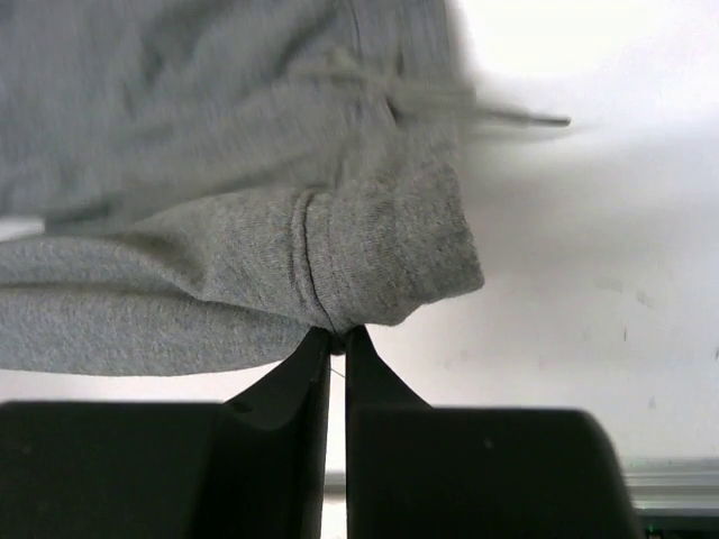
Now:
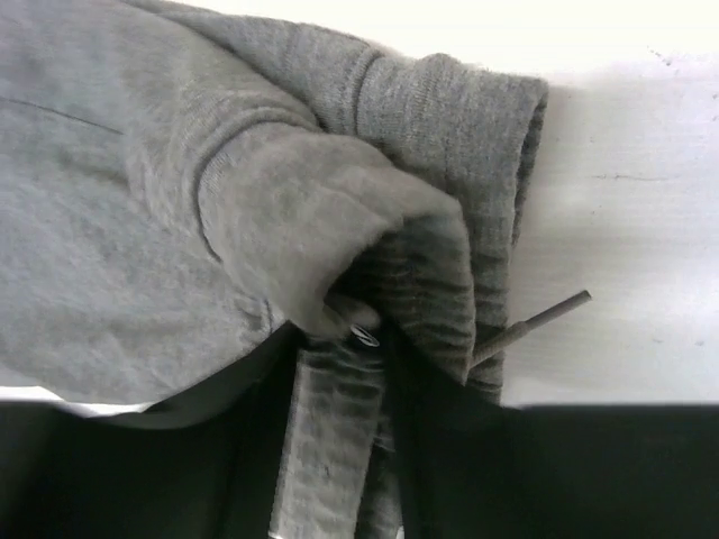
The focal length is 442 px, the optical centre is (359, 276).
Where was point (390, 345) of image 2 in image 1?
on the gripper
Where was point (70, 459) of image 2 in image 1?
on the gripper
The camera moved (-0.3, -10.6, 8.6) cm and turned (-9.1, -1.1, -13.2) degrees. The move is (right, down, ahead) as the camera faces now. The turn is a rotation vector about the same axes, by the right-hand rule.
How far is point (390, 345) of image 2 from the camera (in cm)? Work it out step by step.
In image 1: it moves with the camera, so can't triangulate
Estimated depth ≈ 11.4 cm
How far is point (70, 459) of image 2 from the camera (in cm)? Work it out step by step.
In image 1: it moves with the camera, so can't triangulate
Estimated depth ≈ 3.2 cm
